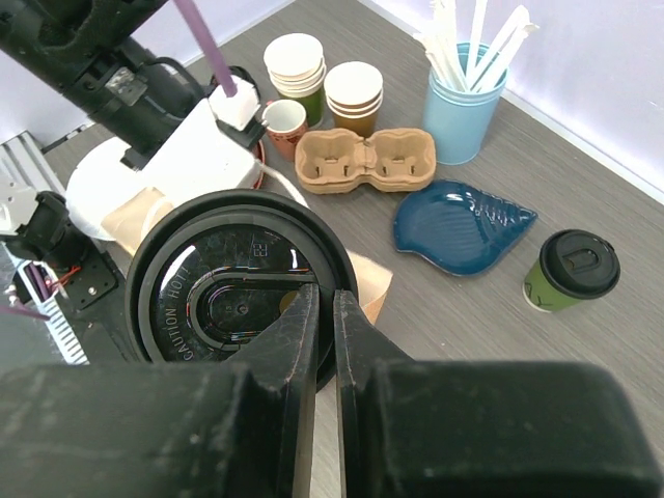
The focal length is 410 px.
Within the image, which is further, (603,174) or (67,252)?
(603,174)

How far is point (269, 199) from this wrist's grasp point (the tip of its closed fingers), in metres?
0.04

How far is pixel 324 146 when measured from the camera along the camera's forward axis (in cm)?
65.8

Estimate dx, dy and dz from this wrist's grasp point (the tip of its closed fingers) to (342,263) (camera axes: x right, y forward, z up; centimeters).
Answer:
(0.6, 0.3, 1.3)

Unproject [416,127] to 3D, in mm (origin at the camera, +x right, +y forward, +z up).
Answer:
(147, 722, 216)

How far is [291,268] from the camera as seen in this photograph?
0.490 ft

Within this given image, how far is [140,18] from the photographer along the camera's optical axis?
0.663ft

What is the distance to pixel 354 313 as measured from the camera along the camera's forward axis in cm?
11.2

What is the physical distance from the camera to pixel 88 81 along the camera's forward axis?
0.24 meters

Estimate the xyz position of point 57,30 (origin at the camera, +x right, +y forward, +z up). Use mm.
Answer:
(-147, 214, 116)

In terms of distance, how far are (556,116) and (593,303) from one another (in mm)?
352

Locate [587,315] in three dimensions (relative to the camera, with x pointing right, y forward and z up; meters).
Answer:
(0.354, 0.561, -0.094)

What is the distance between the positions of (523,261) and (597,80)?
0.31 meters

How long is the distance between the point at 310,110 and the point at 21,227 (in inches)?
17.59

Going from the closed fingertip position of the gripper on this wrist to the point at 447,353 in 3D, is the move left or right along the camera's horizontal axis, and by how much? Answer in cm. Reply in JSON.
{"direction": "right", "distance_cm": 15.8}

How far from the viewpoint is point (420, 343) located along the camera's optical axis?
561 millimetres

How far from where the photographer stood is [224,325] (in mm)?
148

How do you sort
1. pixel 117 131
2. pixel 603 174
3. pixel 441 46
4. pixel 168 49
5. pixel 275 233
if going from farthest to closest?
pixel 168 49 → pixel 603 174 → pixel 441 46 → pixel 117 131 → pixel 275 233

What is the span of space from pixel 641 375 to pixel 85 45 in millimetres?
676

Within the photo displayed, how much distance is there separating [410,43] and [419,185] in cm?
37.9

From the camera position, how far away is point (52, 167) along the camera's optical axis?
2.416 feet

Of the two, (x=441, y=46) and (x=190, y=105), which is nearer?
(x=190, y=105)

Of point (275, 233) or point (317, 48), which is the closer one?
point (275, 233)

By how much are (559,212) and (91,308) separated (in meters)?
0.74

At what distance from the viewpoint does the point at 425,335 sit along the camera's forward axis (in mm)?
565

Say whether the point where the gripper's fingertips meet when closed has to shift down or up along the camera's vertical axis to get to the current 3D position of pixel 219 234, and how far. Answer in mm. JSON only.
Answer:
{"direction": "up", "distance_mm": 23}

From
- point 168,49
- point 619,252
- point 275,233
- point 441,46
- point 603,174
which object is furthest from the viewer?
point 168,49
